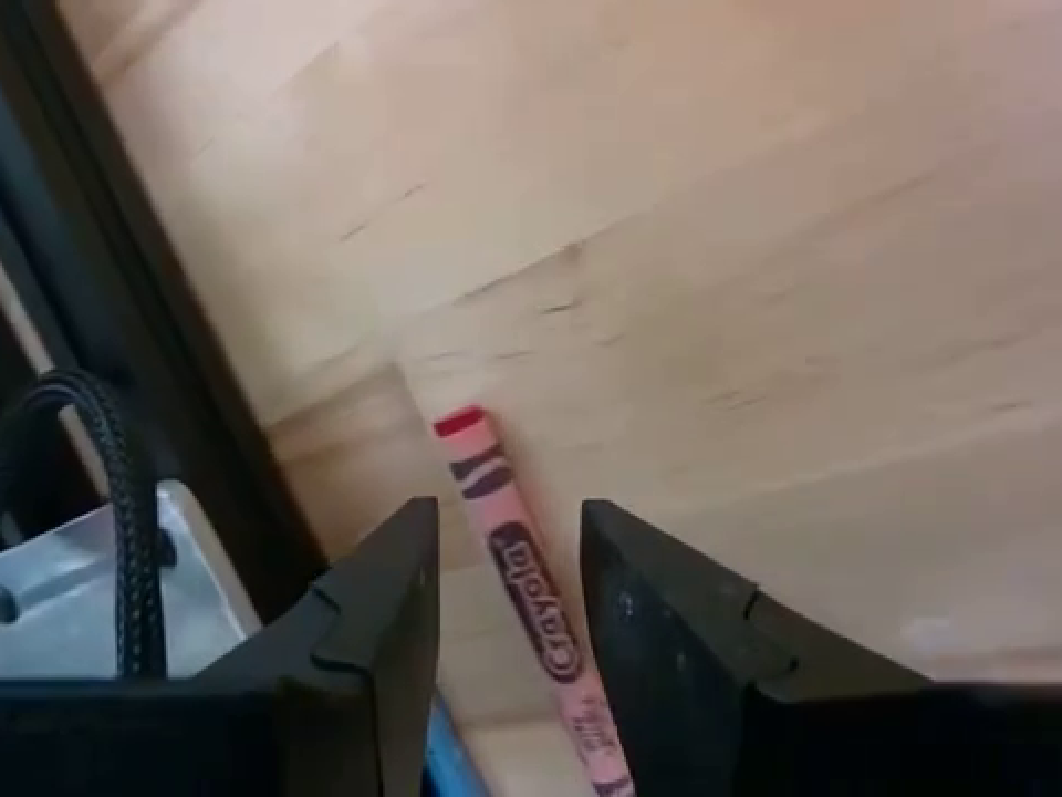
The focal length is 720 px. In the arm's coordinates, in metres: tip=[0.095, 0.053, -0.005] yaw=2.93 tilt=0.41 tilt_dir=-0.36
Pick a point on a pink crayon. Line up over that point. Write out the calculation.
Pink crayon: pixel (501, 521)
Spot straight below the gripper: (533, 503)
Offset right in the picture ≈ -0.005 m
Offset up in the picture ≈ -0.004 m
Picture right, in the arm's axes = (cos(yaw), sin(yaw)) = (cos(2.93), sin(2.93)) = (-0.978, 0.210)
Picture up, in the arm's axes = (-sin(yaw), cos(yaw)) = (-0.210, -0.978)
Move = offset right · picture right + offset up · picture up = -0.005 · (-0.978, 0.210) + (-0.004) · (-0.210, -0.978) = (0.006, 0.003) m
New position = tip + move = (0.095, 0.053) + (0.006, 0.003) = (0.101, 0.056) m
Length of the move = √(0.006² + 0.003²) = 0.007 m
Lined up before moving (within 0.02 m)? 0.007 < 0.02, so yes
